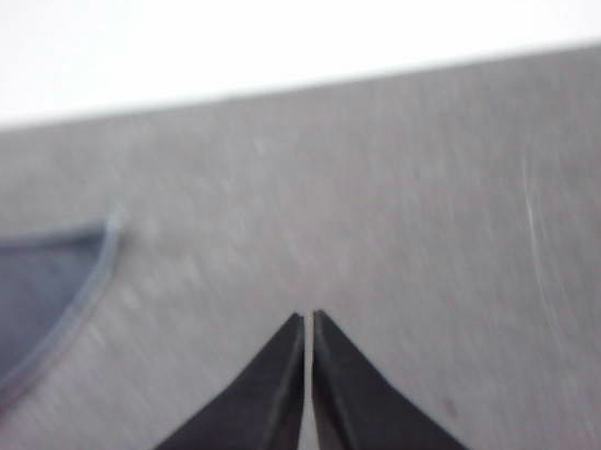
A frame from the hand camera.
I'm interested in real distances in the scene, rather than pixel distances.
<question>Could you work out the distance between the spot at pixel (27, 104) and the spot at pixel (223, 312)?</question>
<answer>623 mm</answer>
<question>I'd like to know which is nearer the camera: the spot at pixel (431, 183) or the spot at pixel (527, 75).</question>
<answer>The spot at pixel (431, 183)</answer>
<question>Which one is closer to the lens, the spot at pixel (231, 318) or the spot at pixel (276, 225), in this image?</question>
<answer>The spot at pixel (231, 318)</answer>
